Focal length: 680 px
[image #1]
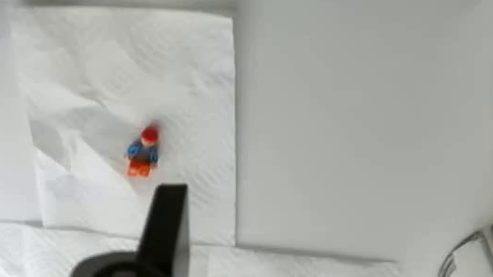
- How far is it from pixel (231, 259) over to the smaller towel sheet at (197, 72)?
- 162 millimetres
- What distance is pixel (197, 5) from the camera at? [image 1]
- 452 millimetres
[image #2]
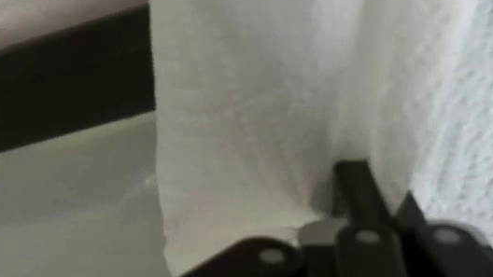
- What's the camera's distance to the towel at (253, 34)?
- 157 millimetres
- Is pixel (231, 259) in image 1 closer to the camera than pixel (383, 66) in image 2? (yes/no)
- no
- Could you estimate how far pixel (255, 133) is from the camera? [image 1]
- 491 millimetres
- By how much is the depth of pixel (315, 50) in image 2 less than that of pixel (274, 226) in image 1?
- 373 millimetres
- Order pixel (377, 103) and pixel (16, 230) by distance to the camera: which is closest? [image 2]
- pixel (377, 103)
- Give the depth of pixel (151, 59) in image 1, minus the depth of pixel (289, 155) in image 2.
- 305 millimetres
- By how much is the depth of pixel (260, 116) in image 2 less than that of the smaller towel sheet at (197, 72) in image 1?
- 310 millimetres
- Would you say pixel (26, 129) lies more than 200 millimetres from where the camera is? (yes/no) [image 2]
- no
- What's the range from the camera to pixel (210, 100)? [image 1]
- 482 millimetres
